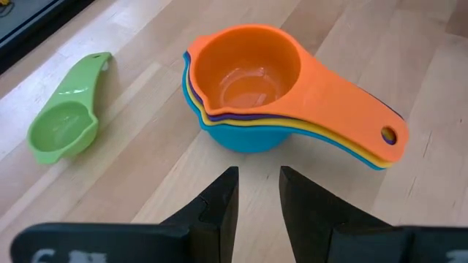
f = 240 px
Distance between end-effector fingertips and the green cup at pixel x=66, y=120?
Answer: 191 mm, roughly.
